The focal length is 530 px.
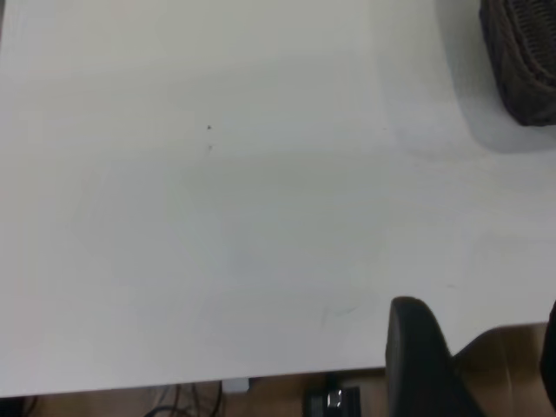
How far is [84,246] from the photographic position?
1.574 feet

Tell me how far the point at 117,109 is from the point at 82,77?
5.5 cm

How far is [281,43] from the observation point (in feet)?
1.761

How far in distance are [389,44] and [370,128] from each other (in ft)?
0.309

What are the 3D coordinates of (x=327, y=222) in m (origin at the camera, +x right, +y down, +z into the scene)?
(0.038, 0.007, 0.471)

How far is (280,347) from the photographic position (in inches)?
17.21

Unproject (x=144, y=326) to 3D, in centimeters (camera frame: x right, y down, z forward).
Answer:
(-11.8, 9.4, 45.2)

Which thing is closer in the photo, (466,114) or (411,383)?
(411,383)

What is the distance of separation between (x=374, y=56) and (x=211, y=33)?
6.57 inches

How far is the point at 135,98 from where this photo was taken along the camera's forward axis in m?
0.527

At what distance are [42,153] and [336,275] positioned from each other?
30.4 centimetres

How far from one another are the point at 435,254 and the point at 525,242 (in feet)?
0.246

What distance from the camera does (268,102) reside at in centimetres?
51.5

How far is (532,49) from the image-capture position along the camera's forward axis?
0.497 metres

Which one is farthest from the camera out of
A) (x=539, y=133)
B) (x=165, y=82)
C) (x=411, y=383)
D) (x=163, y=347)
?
(x=165, y=82)

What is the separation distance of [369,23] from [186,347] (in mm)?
359

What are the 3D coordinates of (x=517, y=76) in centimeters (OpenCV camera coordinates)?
(18.0, -10.7, 41.6)

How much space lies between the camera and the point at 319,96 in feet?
1.685

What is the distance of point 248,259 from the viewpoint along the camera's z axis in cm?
46.5

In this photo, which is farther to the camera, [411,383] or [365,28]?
[365,28]

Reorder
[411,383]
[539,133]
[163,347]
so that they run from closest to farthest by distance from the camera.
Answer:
1. [411,383]
2. [163,347]
3. [539,133]

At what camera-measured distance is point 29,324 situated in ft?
1.510

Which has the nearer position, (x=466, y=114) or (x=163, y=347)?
(x=163, y=347)
